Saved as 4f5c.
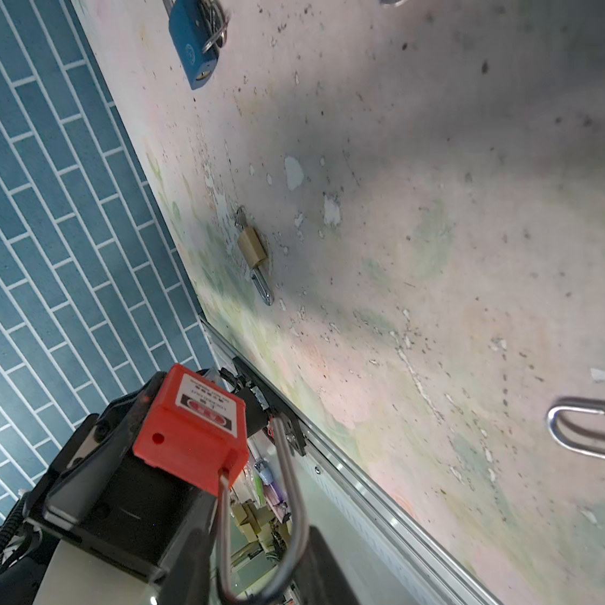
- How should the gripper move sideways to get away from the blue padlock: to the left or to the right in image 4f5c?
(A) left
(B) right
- (B)
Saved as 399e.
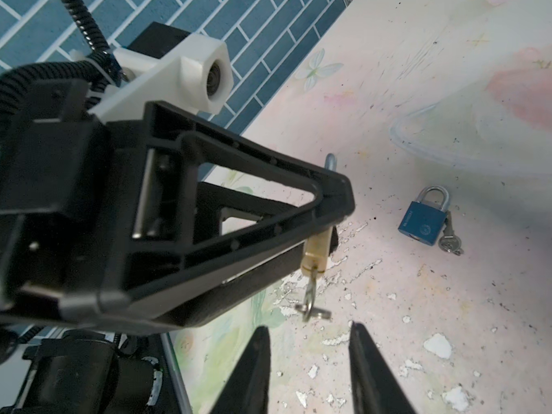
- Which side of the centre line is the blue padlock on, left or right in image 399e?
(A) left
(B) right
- (B)
